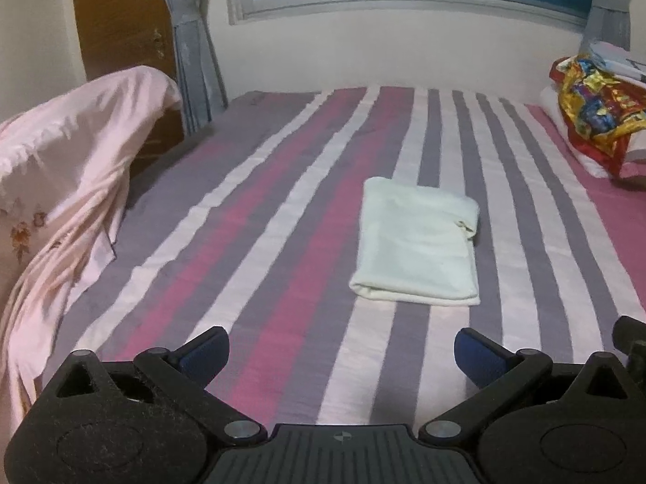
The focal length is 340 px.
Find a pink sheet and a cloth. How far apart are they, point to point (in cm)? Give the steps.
Pink sheet: at (58, 205), depth ≈ 55.2 cm
Cloth: at (416, 243), depth ≈ 52.4 cm
Difference in the image plane ≈ 73.6 cm
Depth difference = 55.2 − 52.4 = 2.8 cm
Total distance = √(difference in the image plane² + depth difference²) = √(73.6² + 2.8²) = 73.7 cm
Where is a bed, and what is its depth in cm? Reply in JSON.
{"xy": [269, 252], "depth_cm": 57.2}
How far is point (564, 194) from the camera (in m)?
0.662
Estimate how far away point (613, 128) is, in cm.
63.3
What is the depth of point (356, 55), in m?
1.328
